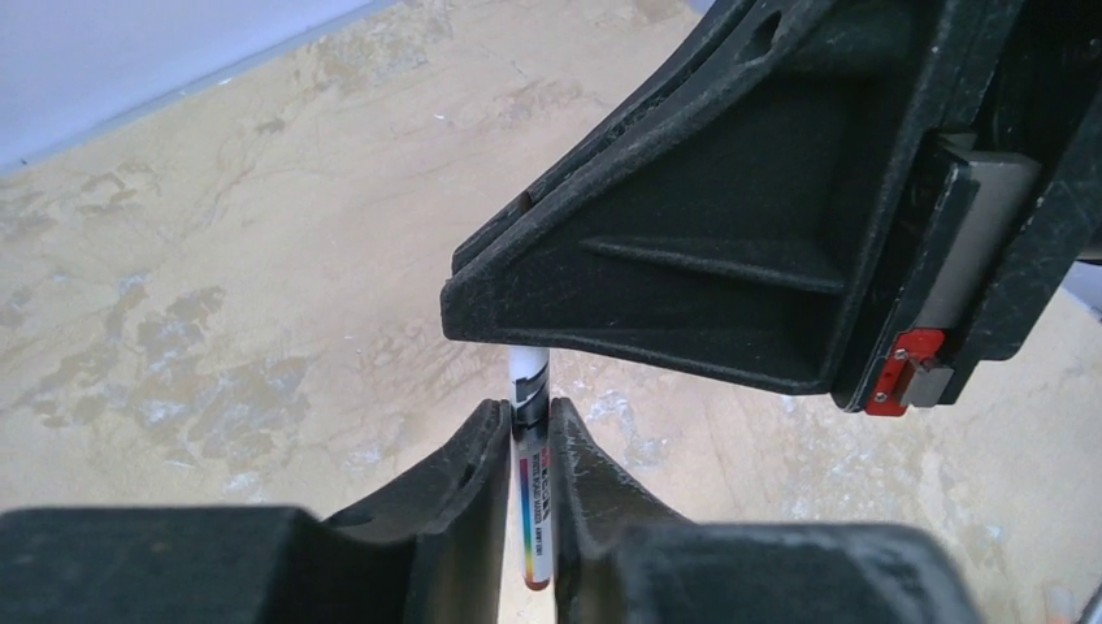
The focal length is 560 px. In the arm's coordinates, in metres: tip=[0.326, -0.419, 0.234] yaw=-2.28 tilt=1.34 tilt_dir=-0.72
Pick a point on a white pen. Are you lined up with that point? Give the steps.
White pen: pixel (533, 499)
Where the gripper would land, going straight down: (531, 408)
Gap right in the picture ≈ 0.001 m
Gap up in the picture ≈ -0.020 m
Picture right, in the arm's axes = (cos(yaw), sin(yaw)) = (cos(-2.28), sin(-2.28)) = (-0.651, -0.759)
Picture up, in the arm's axes = (-sin(yaw), cos(yaw)) = (0.759, -0.651)
Move = gap right × picture right + gap up × picture up = 0.001 × (-0.651, -0.759) + (-0.020) × (0.759, -0.651) = (-0.016, 0.012) m
Target = tip + move = (0.326, -0.419) + (-0.016, 0.012) = (0.310, -0.407) m
Distance to move = √((-0.016)² + 0.012²) = 0.02000 m
Lined up (within 0.02 m)? 0.02000 ≥ 0.02, so no
